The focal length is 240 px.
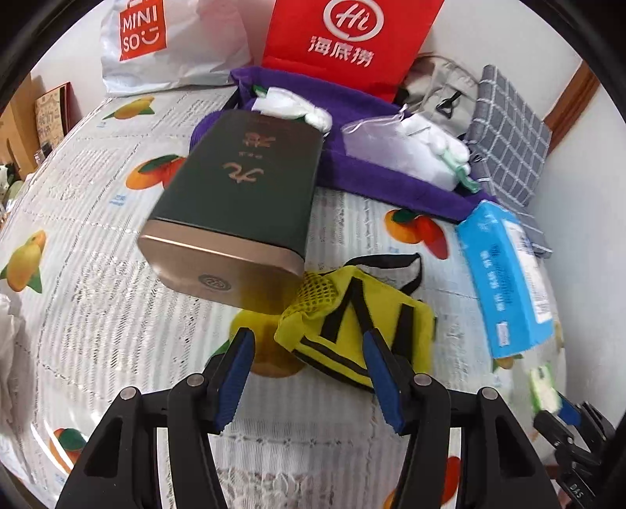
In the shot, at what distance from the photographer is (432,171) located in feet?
0.769

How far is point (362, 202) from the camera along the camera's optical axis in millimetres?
214

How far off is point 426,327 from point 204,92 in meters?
0.389

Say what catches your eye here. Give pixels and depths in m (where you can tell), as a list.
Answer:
- blue tissue pack [508,274]: 0.168 m
- white bag [157,39]
- dark green box [243,196]: 0.104 m
- red bag [348,39]
- checked cushion [508,129]
- purple cloth [384,176]: 0.193 m

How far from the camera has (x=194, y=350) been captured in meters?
0.124

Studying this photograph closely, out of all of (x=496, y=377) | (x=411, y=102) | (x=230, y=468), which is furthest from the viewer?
(x=411, y=102)

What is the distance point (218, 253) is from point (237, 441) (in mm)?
104

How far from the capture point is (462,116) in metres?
0.293

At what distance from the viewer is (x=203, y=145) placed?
116 mm

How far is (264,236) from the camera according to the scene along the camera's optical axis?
98mm

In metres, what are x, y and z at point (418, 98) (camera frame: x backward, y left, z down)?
(-0.311, -0.194, -0.307)

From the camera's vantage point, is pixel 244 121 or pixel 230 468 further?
pixel 244 121

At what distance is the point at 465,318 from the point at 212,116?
29.4cm

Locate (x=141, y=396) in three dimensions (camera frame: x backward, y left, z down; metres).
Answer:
(-0.063, 0.061, 0.045)

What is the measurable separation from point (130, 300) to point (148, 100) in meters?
0.295

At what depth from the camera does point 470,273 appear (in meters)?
0.222

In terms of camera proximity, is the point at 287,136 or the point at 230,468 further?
the point at 287,136

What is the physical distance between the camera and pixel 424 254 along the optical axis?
0.690 ft
